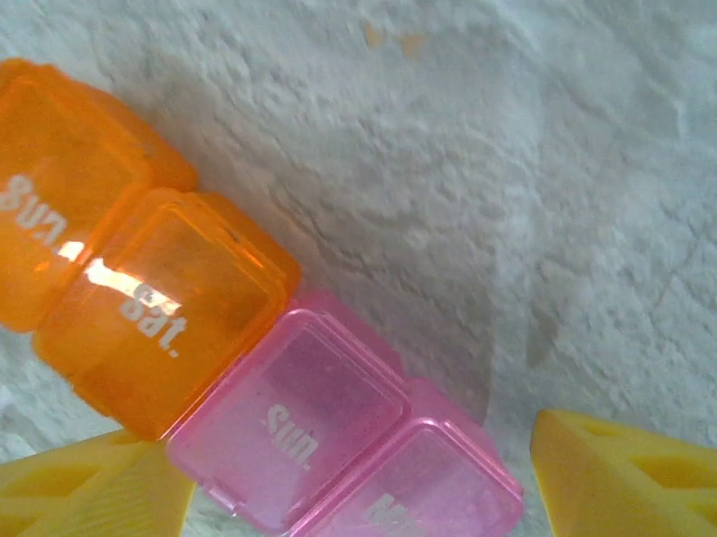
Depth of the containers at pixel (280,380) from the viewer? 72 mm
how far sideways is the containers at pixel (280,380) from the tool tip 14 mm to the left
